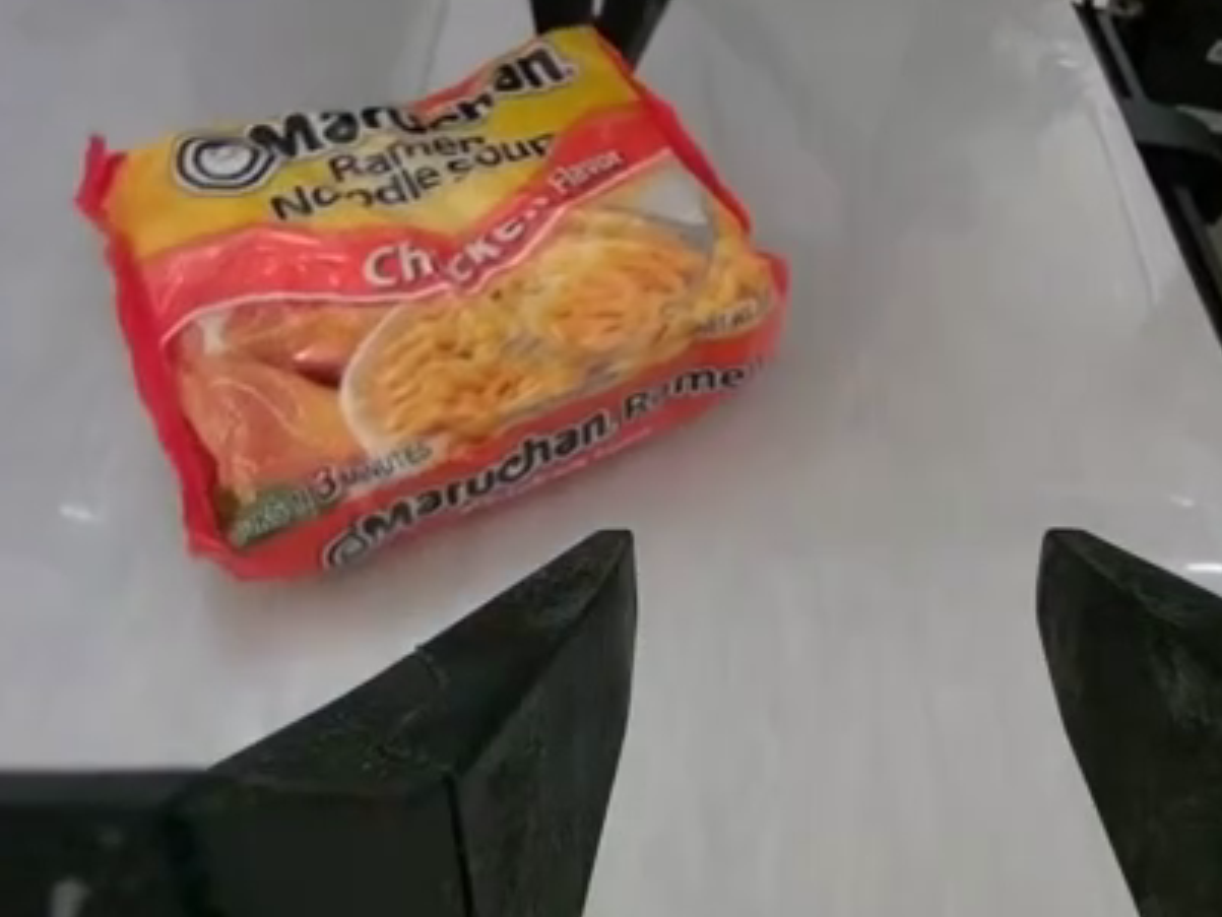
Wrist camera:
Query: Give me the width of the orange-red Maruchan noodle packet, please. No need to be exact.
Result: ~0.13 m
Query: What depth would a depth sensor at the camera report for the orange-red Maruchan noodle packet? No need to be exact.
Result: ~0.20 m
